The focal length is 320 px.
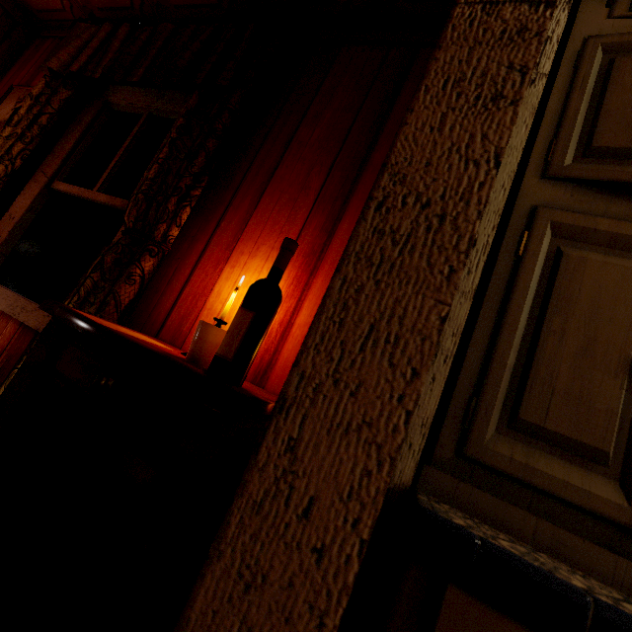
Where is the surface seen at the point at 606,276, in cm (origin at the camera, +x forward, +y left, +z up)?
(65, -60, 8)

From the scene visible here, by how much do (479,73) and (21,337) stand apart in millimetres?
2319

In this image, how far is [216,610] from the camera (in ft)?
1.59

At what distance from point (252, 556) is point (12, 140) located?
3017mm

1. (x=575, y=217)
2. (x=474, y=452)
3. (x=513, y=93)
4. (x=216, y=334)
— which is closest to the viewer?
(x=474, y=452)

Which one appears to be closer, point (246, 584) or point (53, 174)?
point (246, 584)

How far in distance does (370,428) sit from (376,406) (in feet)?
0.12

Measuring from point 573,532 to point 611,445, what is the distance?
0.17 m

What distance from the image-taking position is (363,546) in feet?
1.52

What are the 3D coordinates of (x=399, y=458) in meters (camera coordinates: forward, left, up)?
(0.62, -0.16, -0.28)

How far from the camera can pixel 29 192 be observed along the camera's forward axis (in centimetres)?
210

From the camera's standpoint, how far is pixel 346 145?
5.28 ft

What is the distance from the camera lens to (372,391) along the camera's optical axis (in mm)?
532

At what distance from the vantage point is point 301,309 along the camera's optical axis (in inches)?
53.9

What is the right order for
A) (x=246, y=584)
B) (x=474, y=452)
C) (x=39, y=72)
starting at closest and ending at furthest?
(x=246, y=584) → (x=474, y=452) → (x=39, y=72)

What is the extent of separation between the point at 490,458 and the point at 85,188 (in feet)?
8.60

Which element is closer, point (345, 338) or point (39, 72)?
point (345, 338)

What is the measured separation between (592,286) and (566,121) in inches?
17.8

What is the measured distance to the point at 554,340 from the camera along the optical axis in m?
0.64

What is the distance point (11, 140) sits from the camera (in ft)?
7.06

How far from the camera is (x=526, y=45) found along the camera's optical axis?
688 millimetres

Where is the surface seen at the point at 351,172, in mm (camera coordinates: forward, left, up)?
(1546, -171, 703)
